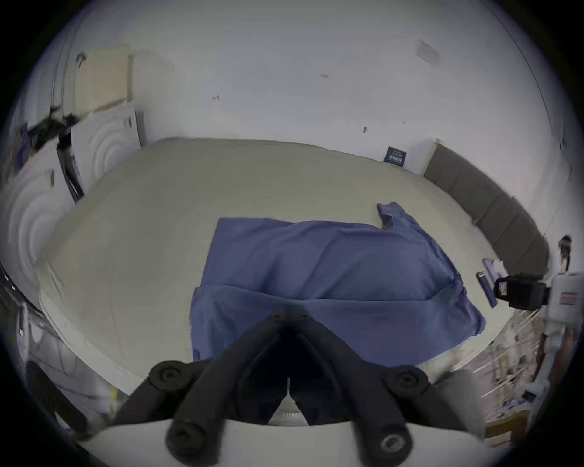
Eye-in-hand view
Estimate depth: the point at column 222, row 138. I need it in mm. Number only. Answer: 930
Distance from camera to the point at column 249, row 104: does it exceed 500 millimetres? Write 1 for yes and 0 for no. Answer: 1
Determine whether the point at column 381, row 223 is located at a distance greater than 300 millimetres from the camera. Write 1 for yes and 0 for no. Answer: 1
